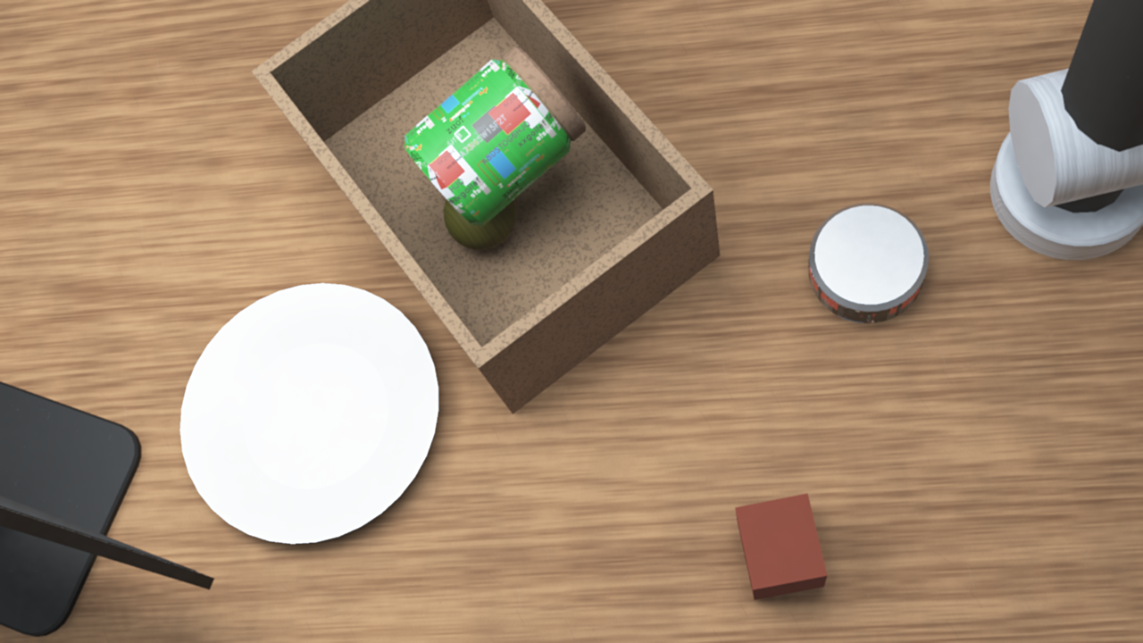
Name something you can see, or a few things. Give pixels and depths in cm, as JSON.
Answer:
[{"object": "block", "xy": [781, 546], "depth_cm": 84.5}, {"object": "can", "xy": [867, 263], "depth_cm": 92.2}]

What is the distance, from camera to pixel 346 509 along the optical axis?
943mm

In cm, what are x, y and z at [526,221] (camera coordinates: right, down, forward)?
(-3.6, -8.0, 100.9)

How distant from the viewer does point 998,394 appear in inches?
35.92

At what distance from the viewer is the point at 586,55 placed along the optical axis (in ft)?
3.003

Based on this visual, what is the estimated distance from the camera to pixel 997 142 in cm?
97.5

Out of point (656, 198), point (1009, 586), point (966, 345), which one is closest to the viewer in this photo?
point (1009, 586)

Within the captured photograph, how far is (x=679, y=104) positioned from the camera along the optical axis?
1.026 m

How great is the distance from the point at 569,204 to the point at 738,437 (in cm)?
22.9

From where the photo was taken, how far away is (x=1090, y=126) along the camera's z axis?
31.76 inches

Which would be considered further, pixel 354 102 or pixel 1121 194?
pixel 354 102

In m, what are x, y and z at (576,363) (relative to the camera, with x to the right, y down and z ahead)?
(0.004, 0.032, 0.964)

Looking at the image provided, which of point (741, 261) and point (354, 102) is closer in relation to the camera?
point (741, 261)

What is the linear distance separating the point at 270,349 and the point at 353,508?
15.1 centimetres

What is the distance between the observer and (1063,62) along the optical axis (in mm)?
988

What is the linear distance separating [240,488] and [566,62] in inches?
15.89

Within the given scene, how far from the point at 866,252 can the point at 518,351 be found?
266mm

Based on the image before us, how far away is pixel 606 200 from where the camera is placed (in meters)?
1.005
